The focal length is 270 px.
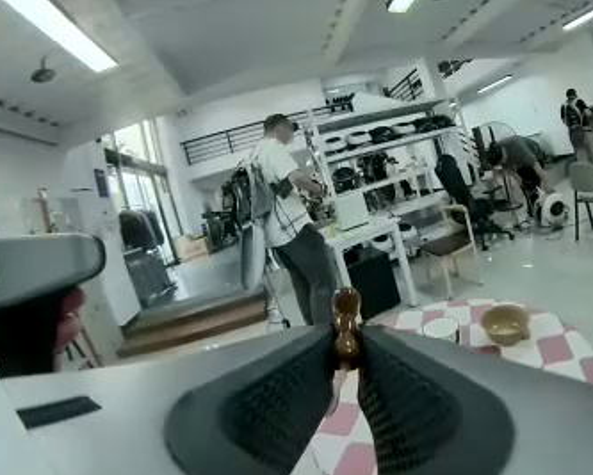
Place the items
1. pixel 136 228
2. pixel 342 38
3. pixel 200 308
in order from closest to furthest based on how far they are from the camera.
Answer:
pixel 342 38
pixel 200 308
pixel 136 228

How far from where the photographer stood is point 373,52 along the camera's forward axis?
10.074 feet

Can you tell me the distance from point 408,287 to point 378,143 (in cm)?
166.8

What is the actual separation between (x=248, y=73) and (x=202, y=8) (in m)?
1.298

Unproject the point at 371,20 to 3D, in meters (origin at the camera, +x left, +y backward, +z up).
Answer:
(-0.771, -2.348, 2.475)

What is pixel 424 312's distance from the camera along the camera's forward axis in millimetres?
780

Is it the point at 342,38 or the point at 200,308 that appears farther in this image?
the point at 200,308

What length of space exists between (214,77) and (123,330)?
3.193m

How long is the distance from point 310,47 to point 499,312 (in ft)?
11.168

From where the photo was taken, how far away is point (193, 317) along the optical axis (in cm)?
318.4

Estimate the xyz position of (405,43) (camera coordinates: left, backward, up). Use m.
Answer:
(-1.503, -3.013, 2.807)

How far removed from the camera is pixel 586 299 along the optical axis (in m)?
1.149

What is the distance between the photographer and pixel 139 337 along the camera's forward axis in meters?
2.982

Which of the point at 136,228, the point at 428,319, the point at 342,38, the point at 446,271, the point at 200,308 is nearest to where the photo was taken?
the point at 428,319

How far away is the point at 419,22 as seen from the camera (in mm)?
2443

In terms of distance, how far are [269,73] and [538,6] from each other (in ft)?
13.239

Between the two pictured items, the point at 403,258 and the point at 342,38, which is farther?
the point at 342,38

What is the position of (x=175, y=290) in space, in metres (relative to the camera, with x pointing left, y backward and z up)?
(1.873, -4.180, -0.854)

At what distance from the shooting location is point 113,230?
388.9 centimetres

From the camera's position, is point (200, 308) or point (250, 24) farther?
point (200, 308)

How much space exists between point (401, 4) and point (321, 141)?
5.200 ft

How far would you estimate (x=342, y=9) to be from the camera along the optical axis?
6.743 feet

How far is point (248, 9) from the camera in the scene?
74.05 inches
